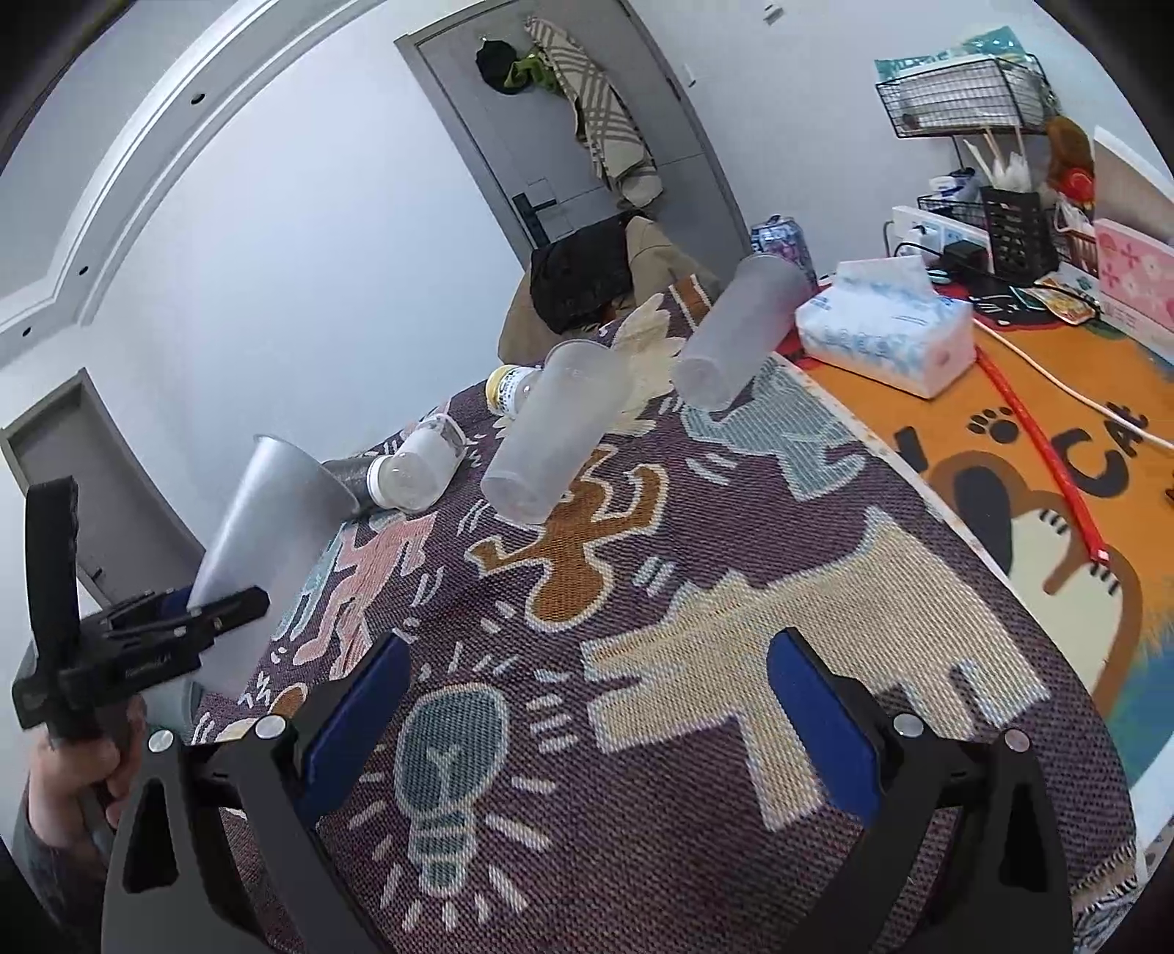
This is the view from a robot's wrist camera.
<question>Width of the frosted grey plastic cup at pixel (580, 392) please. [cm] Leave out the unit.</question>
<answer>6.5</answer>
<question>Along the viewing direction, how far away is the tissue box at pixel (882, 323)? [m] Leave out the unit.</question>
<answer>0.260</answer>
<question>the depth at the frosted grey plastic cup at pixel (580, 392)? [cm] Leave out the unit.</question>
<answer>35.9</answer>
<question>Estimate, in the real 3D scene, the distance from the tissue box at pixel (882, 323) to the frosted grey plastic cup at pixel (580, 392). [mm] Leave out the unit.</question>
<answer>246</answer>
